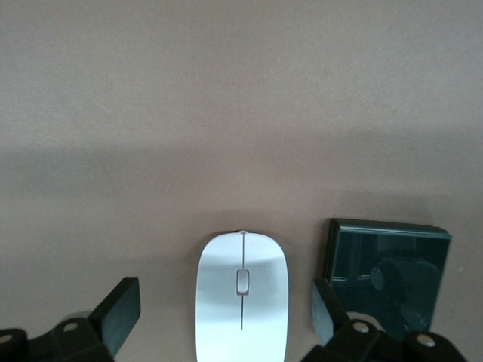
**Dragging a cursor across the photo from the right edge to the left edge, which would it pass first, the phone at x=387, y=277 or the mouse at x=241, y=297?**
the phone

**If a tag for the gripper must sit beside it facing the phone at x=387, y=277, should it go on the gripper's left or right side?**
right

